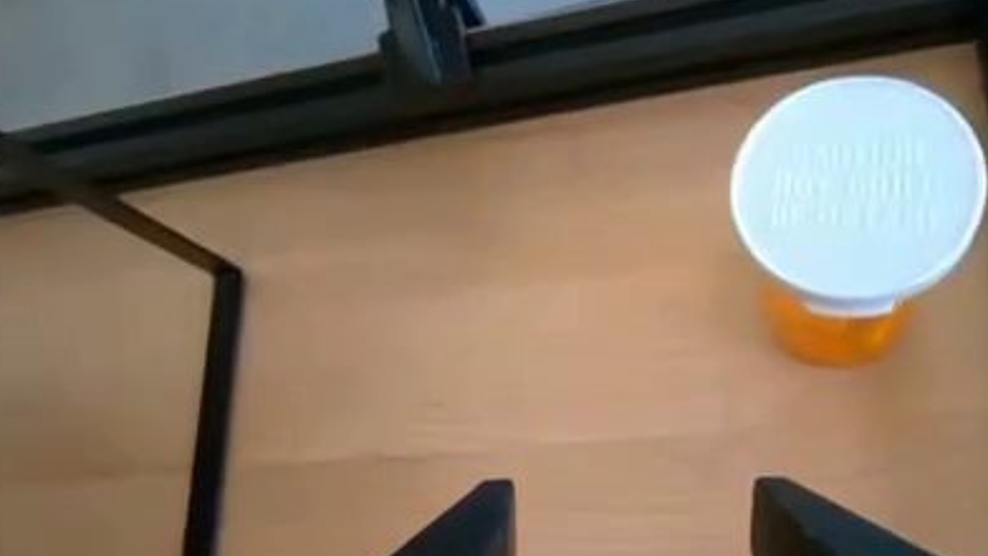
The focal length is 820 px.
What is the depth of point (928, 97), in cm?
15.0
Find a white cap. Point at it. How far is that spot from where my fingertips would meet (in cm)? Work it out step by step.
Where the fingertips would meet: pixel (640, 510), depth: about 10.9 cm
White cap: pixel (857, 173), depth: about 15.0 cm
Ahead = object depth - fingertip depth = 15.0 - 10.9 = 4.1 cm
Right of the fingertips: about 4.4 cm
Down from the fingertips: about -5.5 cm
Distance = sqrt(ahead^2 + right^2 + down^2) = sqrt(4.1^2 + 4.4^2 + (-5.5)^2) = 8.1 cm
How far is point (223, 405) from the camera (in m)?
0.253
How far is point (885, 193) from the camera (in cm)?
14.8
